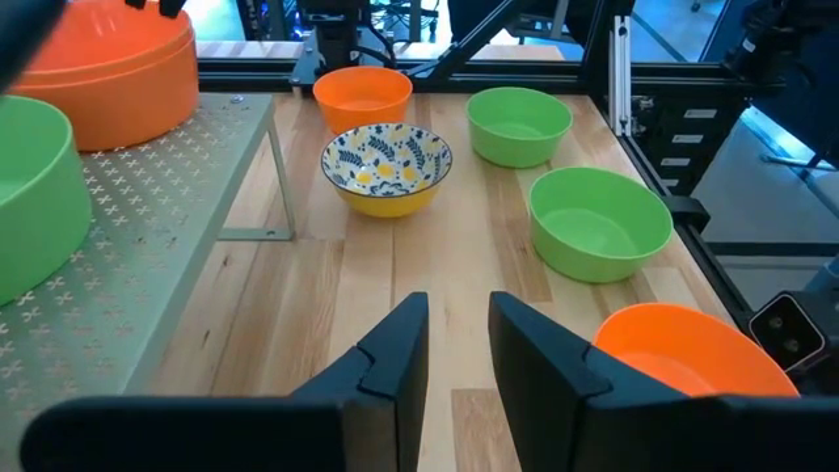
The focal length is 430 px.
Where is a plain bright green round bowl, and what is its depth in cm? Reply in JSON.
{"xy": [601, 222], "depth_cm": 41.3}
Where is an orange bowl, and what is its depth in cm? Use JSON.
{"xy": [669, 340], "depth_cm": 29.3}
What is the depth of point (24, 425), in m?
0.140
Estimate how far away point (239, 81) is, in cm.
60.4
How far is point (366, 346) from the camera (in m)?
0.075
